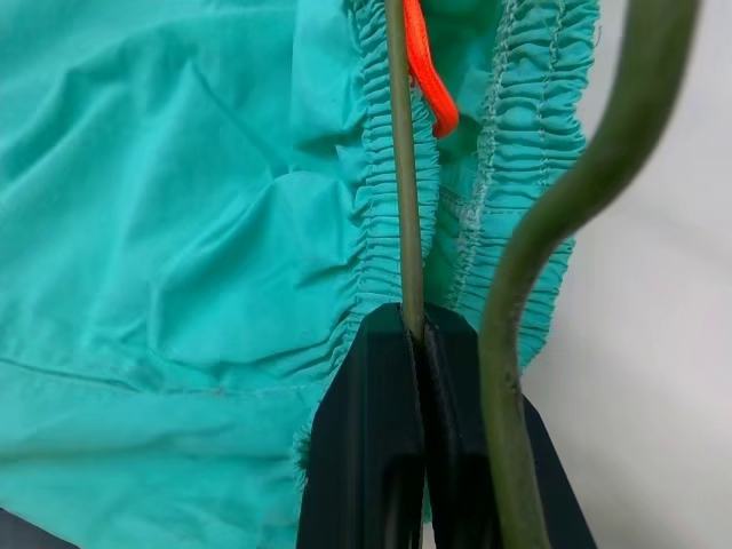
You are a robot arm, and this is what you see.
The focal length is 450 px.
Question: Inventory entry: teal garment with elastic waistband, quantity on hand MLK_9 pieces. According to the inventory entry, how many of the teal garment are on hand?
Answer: MLK_9 pieces

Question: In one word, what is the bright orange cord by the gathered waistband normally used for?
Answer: Tightening

Question: I'm wondering how far the orange drawstring seen at (429, 80) is from point (140, 104). Give it in centimeters. A rough figure will do. Format: JSON
Answer: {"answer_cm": 10}

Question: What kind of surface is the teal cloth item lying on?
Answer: A plain white surface

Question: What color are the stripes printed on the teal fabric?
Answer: The fabric has no printed stripes; it is a plain, solid color.

